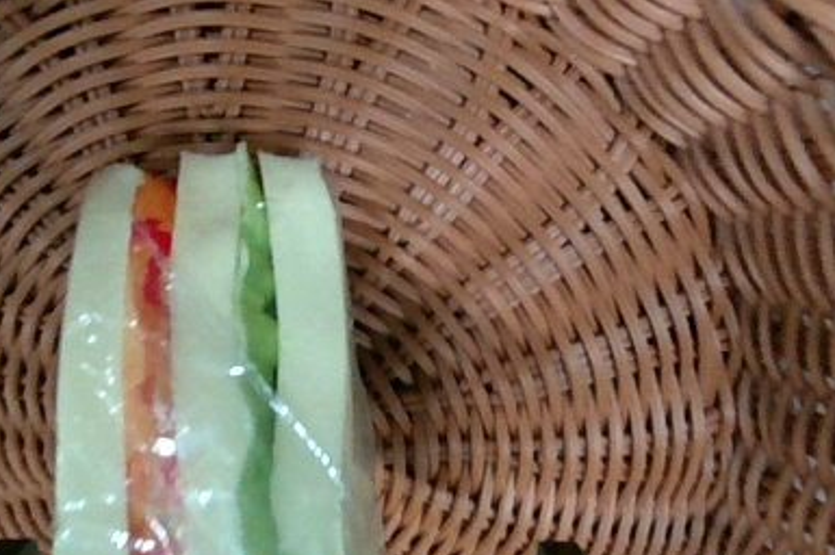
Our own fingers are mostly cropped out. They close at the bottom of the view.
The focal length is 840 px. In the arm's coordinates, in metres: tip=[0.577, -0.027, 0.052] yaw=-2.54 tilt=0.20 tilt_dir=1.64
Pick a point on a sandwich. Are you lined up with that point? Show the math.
Sandwich: at (211, 467)
Going straight down, the gripper lands at: (294, 553)
Error right in the picture ≈ -0.009 m
Error up in the picture ≈ 0.031 m
Picture right, in the arm's axes = (cos(yaw), sin(yaw)) = (cos(-2.54), sin(-2.54)) = (-0.824, -0.566)
Picture up, in the arm's axes = (-sin(yaw), cos(yaw)) = (0.566, -0.824)
Move = error right × picture right + error up × picture up = -0.009 × (-0.824, -0.566) + 0.031 × (0.566, -0.824) = (0.025, -0.020) m
Goal = tip + move = (0.577, -0.027) + (0.025, -0.020) = (0.602, -0.047) m
Distance to move = √(0.025² + (-0.020)²) = 0.032 m
Lined up (within 0.02 m)? 0.032 ≥ 0.02, so no
